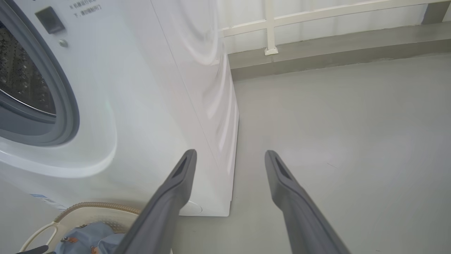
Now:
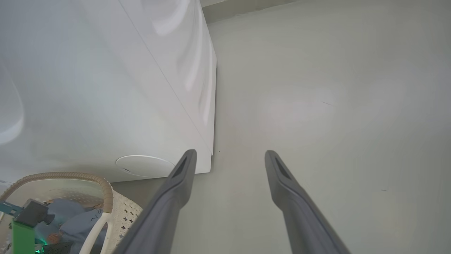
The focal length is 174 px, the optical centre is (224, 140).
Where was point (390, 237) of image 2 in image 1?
out of view
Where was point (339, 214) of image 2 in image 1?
out of view
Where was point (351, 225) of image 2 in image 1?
out of view
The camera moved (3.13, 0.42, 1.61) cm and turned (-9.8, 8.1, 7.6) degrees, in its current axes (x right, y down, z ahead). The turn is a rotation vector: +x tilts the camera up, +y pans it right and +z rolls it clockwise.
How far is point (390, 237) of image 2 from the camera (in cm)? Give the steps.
Same point in image 1: out of view, so can't triangulate
Depth: about 26.4 cm
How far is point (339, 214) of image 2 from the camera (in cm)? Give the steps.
Same point in image 1: out of view, so can't triangulate
Depth: about 29.5 cm
